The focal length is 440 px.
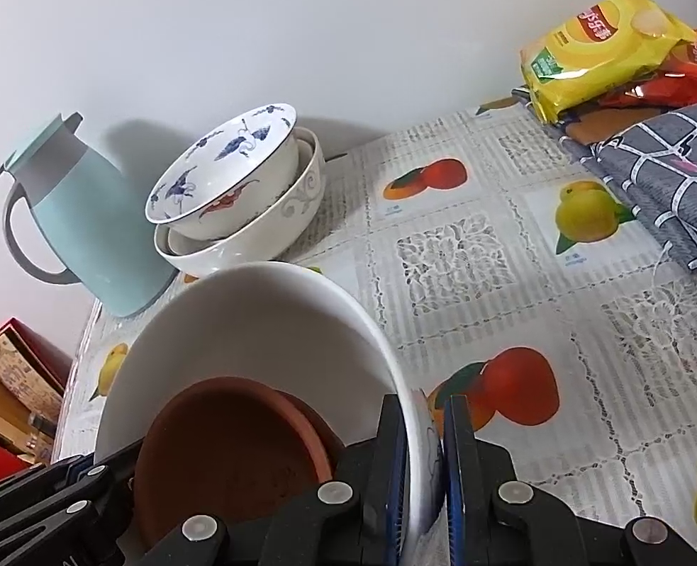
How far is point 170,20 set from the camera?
1.306 ft

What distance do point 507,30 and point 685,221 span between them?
1.094 feet

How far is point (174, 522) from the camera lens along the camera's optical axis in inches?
4.45

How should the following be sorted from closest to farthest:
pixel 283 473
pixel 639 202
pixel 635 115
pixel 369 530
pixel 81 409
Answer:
pixel 369 530 < pixel 283 473 < pixel 639 202 < pixel 635 115 < pixel 81 409

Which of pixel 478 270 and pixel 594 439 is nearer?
pixel 594 439

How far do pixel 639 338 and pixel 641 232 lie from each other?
0.323 feet

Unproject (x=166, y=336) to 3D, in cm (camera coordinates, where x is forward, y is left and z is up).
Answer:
(14.7, 6.6, -1.8)

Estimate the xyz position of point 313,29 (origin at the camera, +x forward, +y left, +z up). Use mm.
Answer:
(426, 49, 279)

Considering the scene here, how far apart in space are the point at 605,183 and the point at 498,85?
9.08 inches

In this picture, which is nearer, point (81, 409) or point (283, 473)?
point (283, 473)

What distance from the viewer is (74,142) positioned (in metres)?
0.391

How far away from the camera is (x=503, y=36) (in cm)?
43.3

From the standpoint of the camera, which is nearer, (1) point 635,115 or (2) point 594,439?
(2) point 594,439

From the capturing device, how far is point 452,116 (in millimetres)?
483

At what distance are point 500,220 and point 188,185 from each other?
33.8 cm

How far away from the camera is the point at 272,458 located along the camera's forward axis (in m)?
0.125

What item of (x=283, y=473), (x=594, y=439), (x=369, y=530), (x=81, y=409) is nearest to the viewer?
(x=369, y=530)

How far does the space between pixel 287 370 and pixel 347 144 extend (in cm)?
42.6

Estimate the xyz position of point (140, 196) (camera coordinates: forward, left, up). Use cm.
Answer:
(47.1, 25.0, 10.1)

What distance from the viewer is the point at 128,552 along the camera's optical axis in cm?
10.9

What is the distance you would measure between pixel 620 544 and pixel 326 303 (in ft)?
0.319

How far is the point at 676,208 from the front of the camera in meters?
0.225

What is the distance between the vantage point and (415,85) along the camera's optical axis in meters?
0.476
